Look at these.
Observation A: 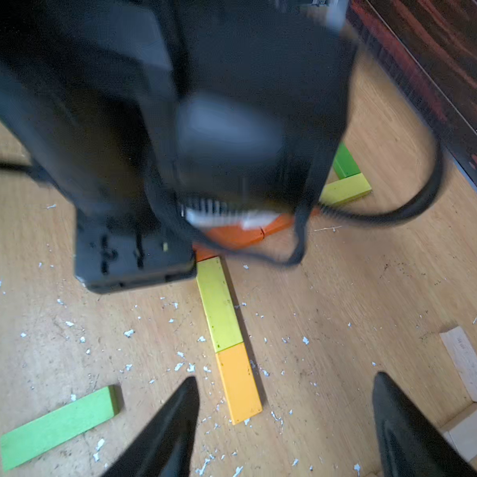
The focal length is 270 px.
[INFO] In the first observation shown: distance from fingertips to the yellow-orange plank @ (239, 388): 18.3 cm
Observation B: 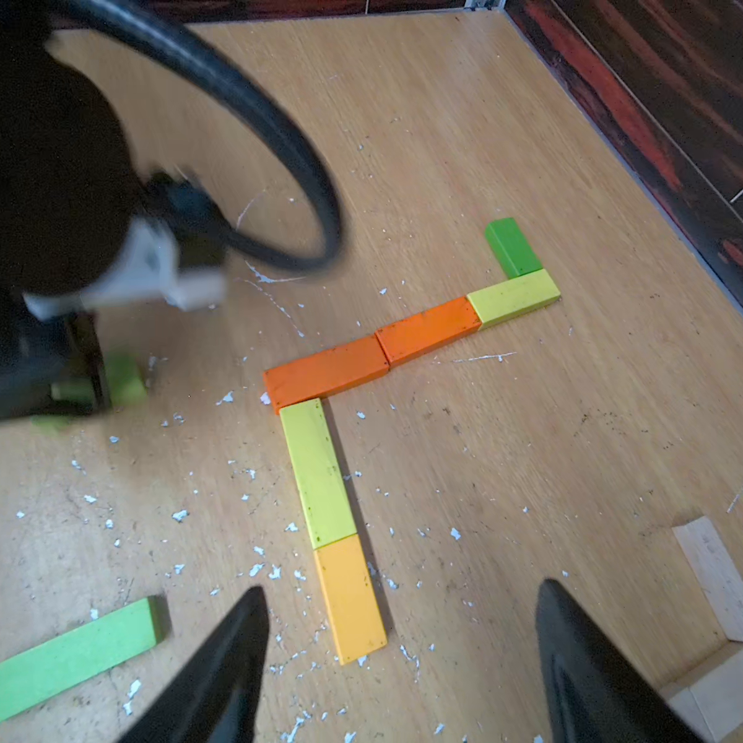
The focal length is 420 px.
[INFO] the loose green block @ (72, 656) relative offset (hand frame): left by 16.8 cm; down by 13.4 cm; forward by 6.7 cm
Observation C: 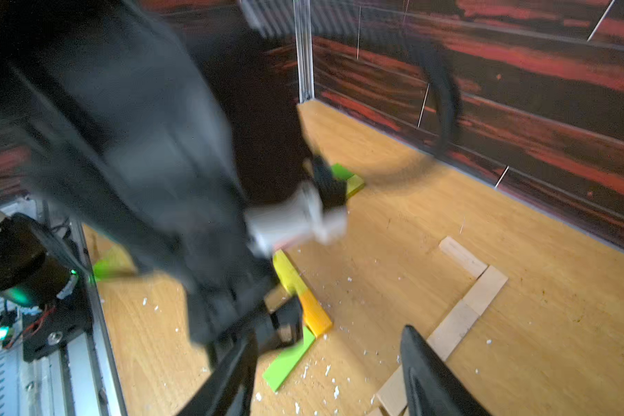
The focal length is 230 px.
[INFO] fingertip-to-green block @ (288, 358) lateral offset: left by 4.9 cm
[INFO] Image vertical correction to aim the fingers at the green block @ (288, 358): down
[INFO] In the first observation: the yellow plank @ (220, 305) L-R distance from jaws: left by 6.3 cm
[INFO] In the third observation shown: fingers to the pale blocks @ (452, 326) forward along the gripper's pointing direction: 16.1 cm
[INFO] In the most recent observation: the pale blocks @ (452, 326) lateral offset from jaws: right by 17.9 cm
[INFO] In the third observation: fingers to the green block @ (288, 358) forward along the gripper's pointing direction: 13.3 cm
